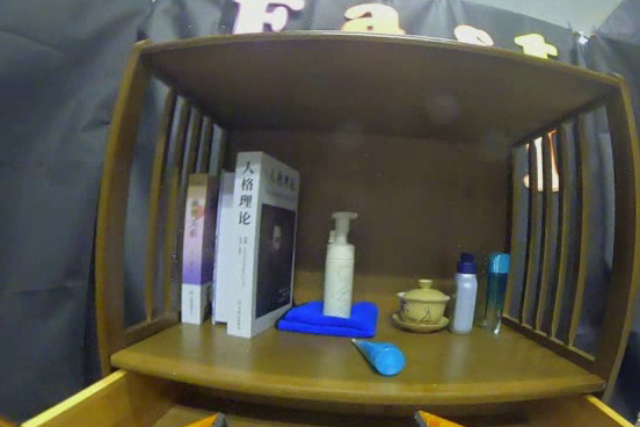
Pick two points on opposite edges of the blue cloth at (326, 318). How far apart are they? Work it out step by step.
True size ≈ 13.4 cm
Edge pixels: (282, 317), (376, 320)
Size in the image = √((376 − 282)² + (320 − 317)²) = 94 px
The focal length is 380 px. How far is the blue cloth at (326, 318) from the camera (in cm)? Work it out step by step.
Depth = focal length × true size / size in the image = 380 × 13.4 / 94 = 54.2 cm
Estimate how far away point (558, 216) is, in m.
0.46
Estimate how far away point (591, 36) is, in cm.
102.0
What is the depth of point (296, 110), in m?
0.53
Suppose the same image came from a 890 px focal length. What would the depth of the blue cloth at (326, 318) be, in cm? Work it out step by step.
Depth = focal length × true size / size in the image = 890 × 13.4 / 94 = 126.9 cm
